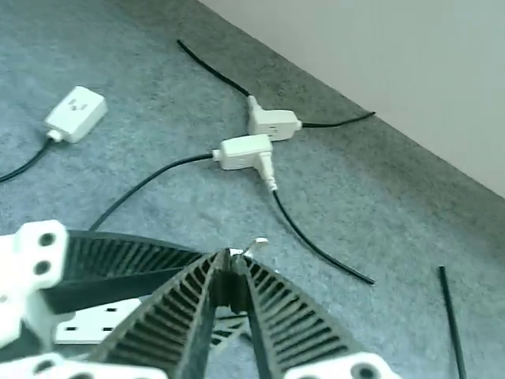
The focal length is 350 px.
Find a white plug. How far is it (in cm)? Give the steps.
Location: (72, 118)
Opposite edges: (53, 138), (97, 94)
Size in pixels = √((97 - 53)² + (138 - 94)²) = 62 px
Real size ≈ 5.5 cm
Distance = focal length · real size / size in pixels = 350 · 5.5 / 62 = 31.0 cm
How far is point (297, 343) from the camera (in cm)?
8.4
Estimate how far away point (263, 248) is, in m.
0.312
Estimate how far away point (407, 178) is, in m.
0.409
